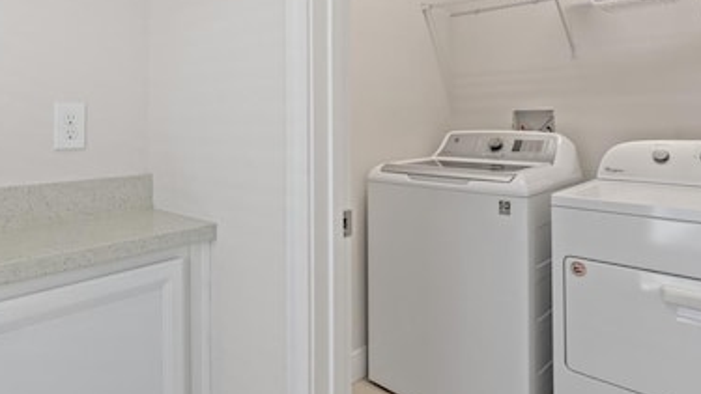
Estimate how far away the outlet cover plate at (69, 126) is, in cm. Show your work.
Opposite edges: (69, 102), (69, 151)
Actual size ≈ 12.7 cm
Size in the image = 151 − 102 = 49 px
Focal length ≈ 490 px
Depth = focal length × actual size ÷ size in the image = 490 × 12.7 ÷ 49 = 127.0 cm
